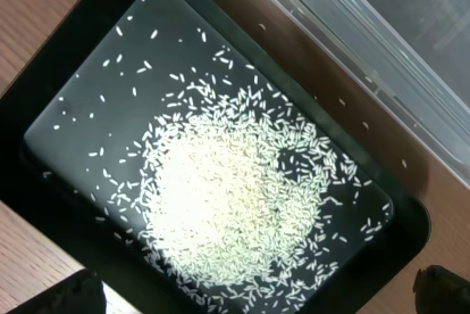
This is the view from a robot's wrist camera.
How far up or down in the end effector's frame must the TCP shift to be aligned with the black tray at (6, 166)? down 1.9 in
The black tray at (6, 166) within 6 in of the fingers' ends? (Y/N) N
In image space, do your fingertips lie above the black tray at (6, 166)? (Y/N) N
